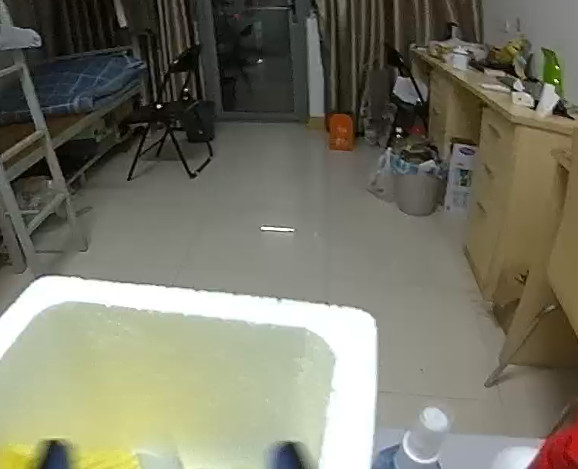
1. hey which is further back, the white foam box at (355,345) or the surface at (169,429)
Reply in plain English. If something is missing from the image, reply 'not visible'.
It's the surface at (169,429).
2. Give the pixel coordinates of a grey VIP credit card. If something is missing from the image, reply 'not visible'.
not visible
